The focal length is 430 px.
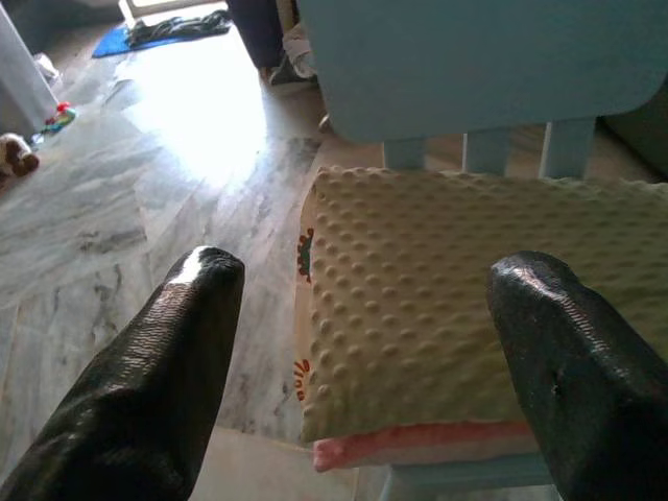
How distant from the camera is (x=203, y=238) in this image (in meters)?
1.05

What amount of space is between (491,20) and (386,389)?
33.2 cm

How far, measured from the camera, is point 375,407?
314mm

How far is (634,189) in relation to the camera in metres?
0.43

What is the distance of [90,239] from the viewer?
43.11 inches

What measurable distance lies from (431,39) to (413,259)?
203 mm

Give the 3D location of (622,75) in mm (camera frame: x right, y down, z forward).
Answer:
(273, -172, 416)

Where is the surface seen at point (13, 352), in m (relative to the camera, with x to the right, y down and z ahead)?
(-0.688, 0.209, 0.889)

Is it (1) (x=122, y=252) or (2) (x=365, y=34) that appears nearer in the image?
(2) (x=365, y=34)

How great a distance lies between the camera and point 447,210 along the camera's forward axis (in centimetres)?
41.6

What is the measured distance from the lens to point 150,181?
1.24 m

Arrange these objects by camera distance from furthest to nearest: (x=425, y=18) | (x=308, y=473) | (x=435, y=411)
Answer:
(x=308, y=473) → (x=425, y=18) → (x=435, y=411)

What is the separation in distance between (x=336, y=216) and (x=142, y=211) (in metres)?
0.90

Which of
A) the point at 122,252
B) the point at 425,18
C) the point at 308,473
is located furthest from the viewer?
the point at 122,252

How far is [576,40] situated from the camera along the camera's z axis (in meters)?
0.39

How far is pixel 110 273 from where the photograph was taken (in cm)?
100.1

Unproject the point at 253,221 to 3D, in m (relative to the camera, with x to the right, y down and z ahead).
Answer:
(-0.219, -0.075, 1.063)

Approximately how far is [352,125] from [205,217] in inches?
29.77

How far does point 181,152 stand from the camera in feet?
4.34

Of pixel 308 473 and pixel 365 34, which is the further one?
pixel 308 473

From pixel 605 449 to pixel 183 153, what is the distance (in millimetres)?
1405

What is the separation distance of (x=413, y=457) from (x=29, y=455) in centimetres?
33.7
